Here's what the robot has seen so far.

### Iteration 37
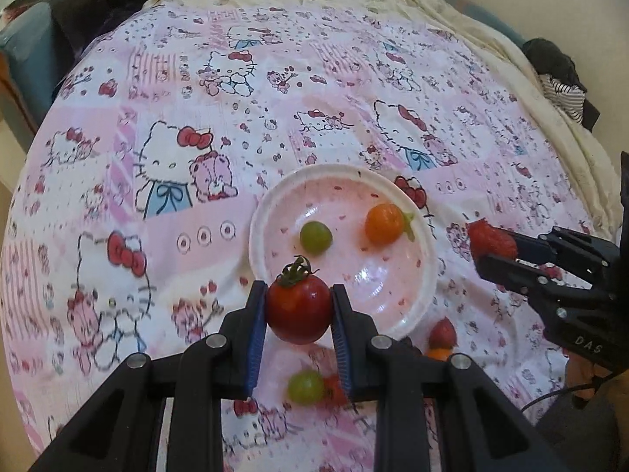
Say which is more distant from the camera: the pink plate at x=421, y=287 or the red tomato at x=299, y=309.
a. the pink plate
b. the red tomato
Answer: a
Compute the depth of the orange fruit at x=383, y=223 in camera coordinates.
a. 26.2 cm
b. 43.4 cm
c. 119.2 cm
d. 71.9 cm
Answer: a
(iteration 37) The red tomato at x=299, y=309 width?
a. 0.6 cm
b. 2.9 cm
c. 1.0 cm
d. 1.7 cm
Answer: b

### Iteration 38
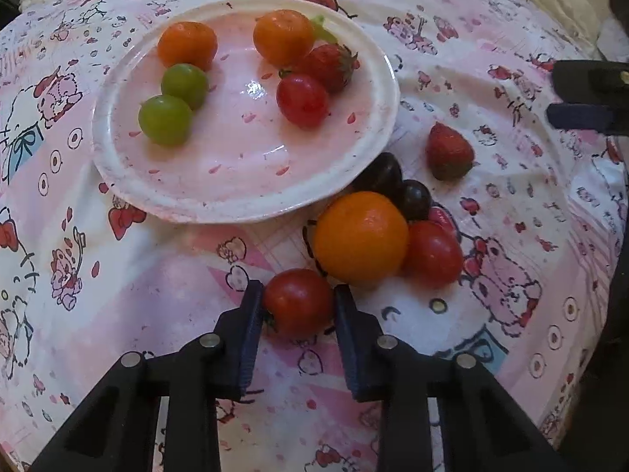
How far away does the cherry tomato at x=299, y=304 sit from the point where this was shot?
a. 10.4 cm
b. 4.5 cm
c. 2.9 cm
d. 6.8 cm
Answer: a
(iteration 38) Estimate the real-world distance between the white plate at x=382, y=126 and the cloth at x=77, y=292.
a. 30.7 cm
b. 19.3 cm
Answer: b
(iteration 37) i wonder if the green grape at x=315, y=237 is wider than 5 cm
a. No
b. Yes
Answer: a
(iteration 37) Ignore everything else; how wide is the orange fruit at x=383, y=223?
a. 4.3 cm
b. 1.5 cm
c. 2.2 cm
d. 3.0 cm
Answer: a
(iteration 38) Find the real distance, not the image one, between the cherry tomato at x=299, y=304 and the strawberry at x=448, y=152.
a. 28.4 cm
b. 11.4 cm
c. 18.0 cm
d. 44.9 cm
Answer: b
